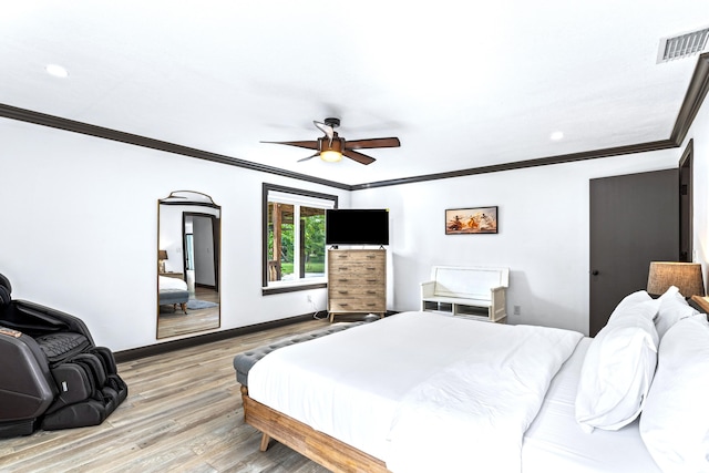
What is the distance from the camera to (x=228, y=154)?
15.3 feet

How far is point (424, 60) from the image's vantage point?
7.52 ft

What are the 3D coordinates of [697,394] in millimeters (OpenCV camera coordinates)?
(1049, 484, 1123)

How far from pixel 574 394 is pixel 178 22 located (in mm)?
2681

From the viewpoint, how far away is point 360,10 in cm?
180

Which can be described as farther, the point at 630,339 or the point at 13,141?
the point at 13,141

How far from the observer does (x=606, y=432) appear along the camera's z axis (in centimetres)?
136

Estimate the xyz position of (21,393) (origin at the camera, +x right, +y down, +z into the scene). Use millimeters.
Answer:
(-2162, 1022, 2385)

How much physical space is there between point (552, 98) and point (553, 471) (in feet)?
8.75

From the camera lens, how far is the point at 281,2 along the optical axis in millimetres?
1758

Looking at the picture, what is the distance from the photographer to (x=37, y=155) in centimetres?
331

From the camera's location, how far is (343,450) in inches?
70.1

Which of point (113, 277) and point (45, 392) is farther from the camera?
point (113, 277)

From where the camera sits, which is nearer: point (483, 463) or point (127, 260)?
point (483, 463)

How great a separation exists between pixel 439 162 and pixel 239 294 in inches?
128

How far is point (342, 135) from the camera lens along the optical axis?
3768 millimetres

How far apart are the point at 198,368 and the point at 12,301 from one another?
1.60m

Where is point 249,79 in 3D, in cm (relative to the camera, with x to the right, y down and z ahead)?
(-73, -110, 256)

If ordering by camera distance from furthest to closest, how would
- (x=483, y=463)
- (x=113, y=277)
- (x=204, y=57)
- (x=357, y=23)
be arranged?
(x=113, y=277) → (x=204, y=57) → (x=357, y=23) → (x=483, y=463)

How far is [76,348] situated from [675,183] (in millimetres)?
5855

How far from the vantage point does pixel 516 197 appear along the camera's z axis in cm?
505

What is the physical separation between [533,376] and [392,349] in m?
0.85

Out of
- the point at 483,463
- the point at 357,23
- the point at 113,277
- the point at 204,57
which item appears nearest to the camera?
the point at 483,463
